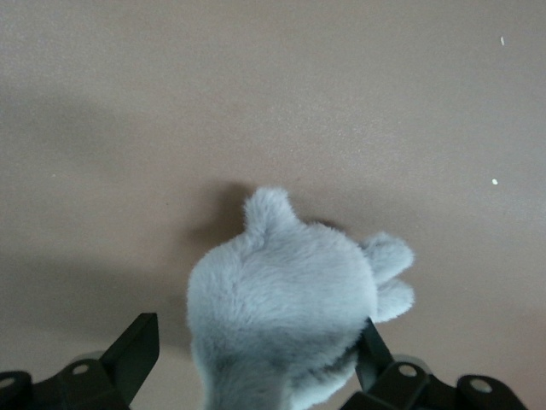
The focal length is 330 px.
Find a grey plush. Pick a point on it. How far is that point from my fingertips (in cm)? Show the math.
Where the fingertips would meet: pixel (254, 333), depth ~ 16.4 cm
Grey plush: pixel (286, 295), depth ~ 12.3 cm
Ahead = object depth - fingertip depth = 12.3 - 16.4 = -4.1 cm
Right of the fingertips ~ 1.4 cm
Down from the fingertips ~ -3.0 cm
Total distance = sqrt(ahead**2 + right**2 + down**2) = sqrt((-4.1)**2 + 1.4**2 + (-3.0)**2) = 5.3 cm
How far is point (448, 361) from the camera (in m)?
0.236
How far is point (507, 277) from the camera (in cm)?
23.3
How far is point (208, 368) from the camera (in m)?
0.117
